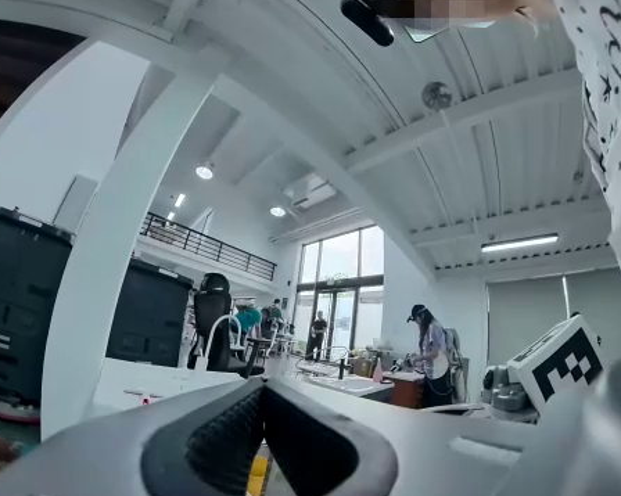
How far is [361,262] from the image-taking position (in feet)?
19.929

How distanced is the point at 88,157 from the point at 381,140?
3.076 m

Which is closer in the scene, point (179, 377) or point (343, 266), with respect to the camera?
point (179, 377)

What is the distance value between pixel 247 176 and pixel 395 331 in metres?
5.917

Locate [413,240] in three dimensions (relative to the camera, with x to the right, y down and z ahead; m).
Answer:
(1.687, -0.148, 3.388)

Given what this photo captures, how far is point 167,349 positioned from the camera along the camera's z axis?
97.9cm

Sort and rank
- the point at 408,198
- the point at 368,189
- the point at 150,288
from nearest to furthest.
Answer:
the point at 150,288, the point at 368,189, the point at 408,198

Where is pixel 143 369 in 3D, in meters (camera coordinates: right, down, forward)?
(-0.707, 0.518, 0.623)

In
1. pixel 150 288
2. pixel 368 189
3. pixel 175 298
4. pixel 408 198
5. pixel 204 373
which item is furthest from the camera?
pixel 408 198

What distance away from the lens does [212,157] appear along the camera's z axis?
5.461 meters

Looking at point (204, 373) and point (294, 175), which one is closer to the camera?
point (204, 373)

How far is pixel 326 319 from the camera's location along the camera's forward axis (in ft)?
19.767

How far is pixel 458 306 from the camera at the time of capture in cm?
401.7

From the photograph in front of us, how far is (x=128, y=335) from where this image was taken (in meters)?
0.785

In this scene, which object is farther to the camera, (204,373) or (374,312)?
(374,312)

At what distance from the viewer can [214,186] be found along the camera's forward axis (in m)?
6.439

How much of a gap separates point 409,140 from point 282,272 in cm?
630.5

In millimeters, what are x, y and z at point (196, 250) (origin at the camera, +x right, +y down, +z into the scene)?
(-3441, -4, 5735)

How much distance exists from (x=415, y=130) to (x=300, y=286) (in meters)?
5.942

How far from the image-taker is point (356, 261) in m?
6.166

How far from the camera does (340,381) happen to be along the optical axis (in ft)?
4.795

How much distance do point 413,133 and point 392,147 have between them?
0.710 feet

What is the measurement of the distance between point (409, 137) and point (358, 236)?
4777mm
